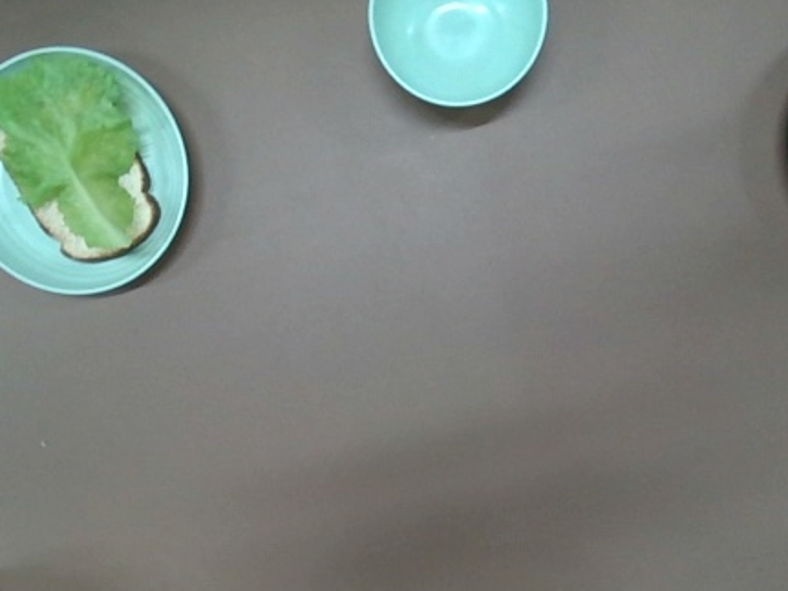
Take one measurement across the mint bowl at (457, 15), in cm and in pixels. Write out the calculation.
True size ≈ 13.5 cm
Opposite edges: (368, 21), (547, 21)
Size in pixels = 547 - 368 = 179 px
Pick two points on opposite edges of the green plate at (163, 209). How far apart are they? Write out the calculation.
True size ≈ 19.9 cm
Opposite edges: (69, 48), (69, 293)
Size in pixels = 293 - 48 = 245 px
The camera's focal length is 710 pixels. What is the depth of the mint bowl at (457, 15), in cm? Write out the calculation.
Depth = focal length × true size / size in pixels = 710 × 13.5 / 179 = 53.5 cm
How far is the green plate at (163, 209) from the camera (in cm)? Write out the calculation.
Depth = focal length × true size / size in pixels = 710 × 19.9 / 245 = 57.7 cm
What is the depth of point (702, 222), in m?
0.599
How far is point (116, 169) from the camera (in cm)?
58.6
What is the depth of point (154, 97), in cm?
57.9
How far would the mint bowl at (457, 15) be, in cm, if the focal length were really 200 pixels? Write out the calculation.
Depth = focal length × true size / size in pixels = 200 × 13.5 / 179 = 15.1 cm
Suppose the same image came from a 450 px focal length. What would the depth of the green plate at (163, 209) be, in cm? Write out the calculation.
Depth = focal length × true size / size in pixels = 450 × 19.9 / 245 = 36.6 cm
